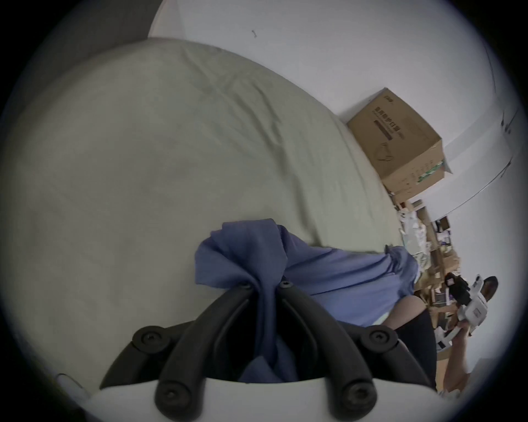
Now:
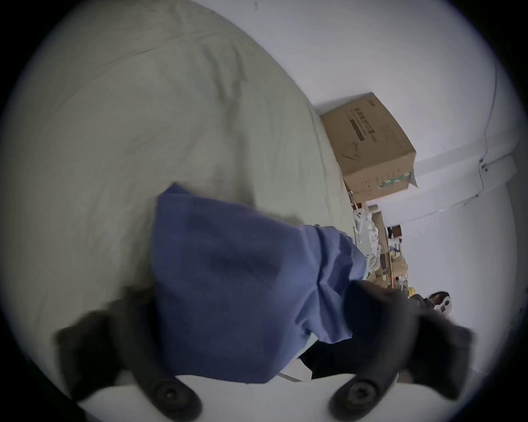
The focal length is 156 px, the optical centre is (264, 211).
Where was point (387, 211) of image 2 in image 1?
[430, 205]
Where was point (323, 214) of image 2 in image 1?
[370, 226]
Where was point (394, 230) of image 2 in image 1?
[442, 223]
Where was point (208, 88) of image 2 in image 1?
[257, 140]
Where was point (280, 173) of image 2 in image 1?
[327, 198]
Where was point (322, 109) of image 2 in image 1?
[346, 116]
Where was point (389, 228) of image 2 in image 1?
[437, 222]
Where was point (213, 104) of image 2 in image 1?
[266, 155]
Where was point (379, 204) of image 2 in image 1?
[422, 199]
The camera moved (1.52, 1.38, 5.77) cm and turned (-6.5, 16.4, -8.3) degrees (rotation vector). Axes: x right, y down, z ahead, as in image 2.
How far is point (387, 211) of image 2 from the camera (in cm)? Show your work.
Match in image 1: (430, 205)
Lens distortion: too large to triangulate
Depth by eye ≈ 243.1 cm
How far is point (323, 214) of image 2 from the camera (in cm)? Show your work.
Match in image 1: (370, 226)
Lens distortion: too large to triangulate
Depth by eye ≈ 33.7 cm
